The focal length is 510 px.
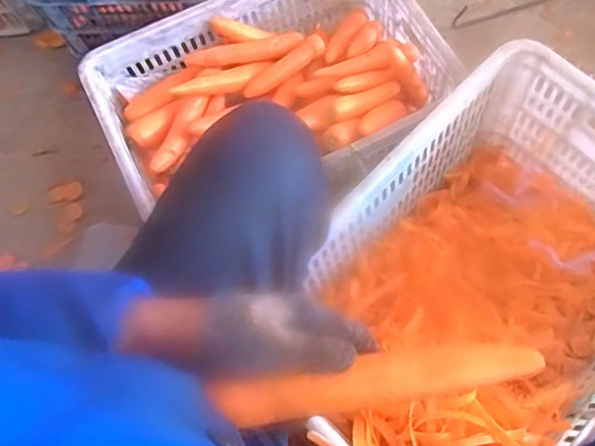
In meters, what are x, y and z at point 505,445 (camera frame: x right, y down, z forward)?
(0.241, 0.259, 0.543)

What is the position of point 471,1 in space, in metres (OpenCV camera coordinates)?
(0.412, -0.517, 1.189)

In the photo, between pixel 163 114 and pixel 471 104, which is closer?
pixel 471 104

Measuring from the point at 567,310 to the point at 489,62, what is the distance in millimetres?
399

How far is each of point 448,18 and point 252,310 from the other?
1.031 m

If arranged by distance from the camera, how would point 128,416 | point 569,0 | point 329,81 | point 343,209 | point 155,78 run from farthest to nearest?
1. point 569,0
2. point 155,78
3. point 329,81
4. point 343,209
5. point 128,416

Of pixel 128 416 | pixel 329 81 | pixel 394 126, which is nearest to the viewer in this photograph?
pixel 128 416

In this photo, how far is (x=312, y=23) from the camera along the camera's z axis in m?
0.977

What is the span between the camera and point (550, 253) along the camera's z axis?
806 mm

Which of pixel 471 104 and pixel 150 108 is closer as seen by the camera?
pixel 471 104

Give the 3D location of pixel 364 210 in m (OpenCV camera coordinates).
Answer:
(0.096, -0.016, 0.705)

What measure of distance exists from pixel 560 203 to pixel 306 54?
51.0cm

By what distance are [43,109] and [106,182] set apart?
24.9 cm

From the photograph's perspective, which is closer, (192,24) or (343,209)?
(343,209)

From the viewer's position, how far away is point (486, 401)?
2.067 ft

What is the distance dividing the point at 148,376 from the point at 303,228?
23.2 centimetres

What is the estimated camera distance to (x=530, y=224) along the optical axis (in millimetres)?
836

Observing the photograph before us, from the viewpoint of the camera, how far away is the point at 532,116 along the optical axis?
2.683 feet

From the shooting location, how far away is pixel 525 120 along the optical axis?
83.7cm

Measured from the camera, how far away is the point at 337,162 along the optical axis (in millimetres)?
749

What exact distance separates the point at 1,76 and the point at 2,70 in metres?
0.016

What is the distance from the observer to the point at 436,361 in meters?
0.322

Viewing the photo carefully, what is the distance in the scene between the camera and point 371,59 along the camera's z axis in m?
0.838
